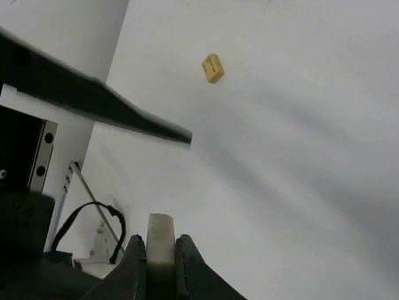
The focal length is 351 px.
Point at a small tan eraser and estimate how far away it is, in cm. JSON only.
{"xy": [213, 68], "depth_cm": 45.8}
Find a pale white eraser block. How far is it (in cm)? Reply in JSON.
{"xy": [161, 259], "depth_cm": 12.3}
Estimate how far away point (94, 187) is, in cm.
77.7
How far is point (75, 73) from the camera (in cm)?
15.3
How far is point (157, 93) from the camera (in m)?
0.58
